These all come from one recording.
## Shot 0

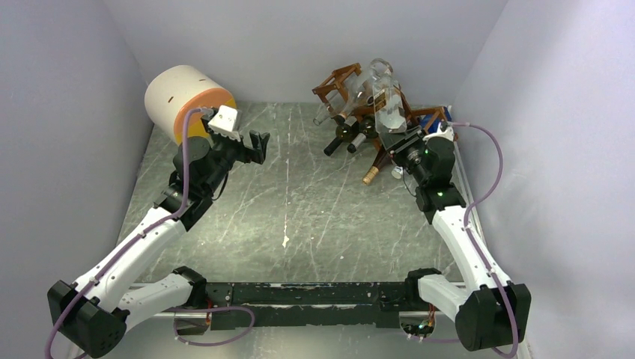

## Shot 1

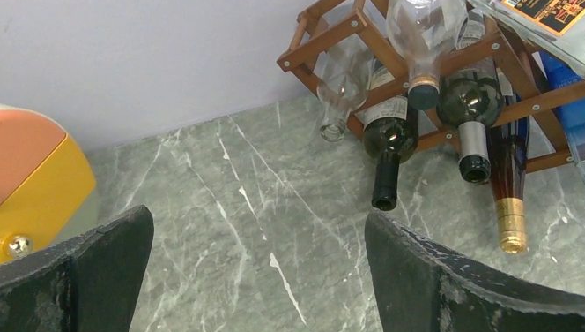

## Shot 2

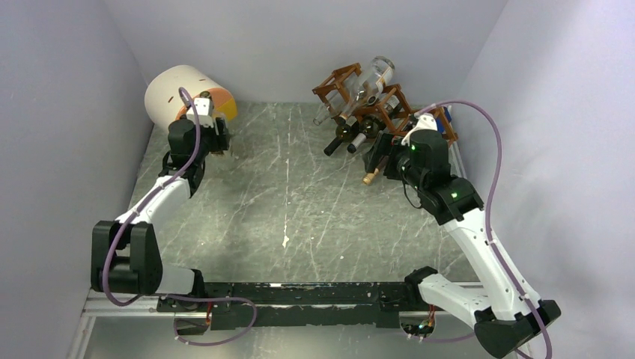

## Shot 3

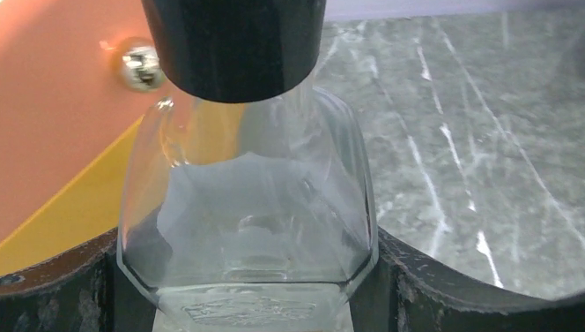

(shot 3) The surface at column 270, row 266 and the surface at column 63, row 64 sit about 0.107 m from each other.
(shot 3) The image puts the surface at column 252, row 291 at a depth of 0.103 m.
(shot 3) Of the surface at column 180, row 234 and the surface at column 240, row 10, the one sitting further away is the surface at column 180, row 234.
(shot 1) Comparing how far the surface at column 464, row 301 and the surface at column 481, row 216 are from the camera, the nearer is the surface at column 464, row 301.
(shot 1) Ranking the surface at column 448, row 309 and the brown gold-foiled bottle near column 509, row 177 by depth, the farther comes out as the brown gold-foiled bottle near column 509, row 177.
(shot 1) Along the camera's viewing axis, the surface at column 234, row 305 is 0.446 m out.
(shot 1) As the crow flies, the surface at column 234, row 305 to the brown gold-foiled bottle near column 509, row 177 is 0.378 m.
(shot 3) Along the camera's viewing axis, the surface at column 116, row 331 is 0.090 m out.
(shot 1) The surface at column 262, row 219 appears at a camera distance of 0.526 m.
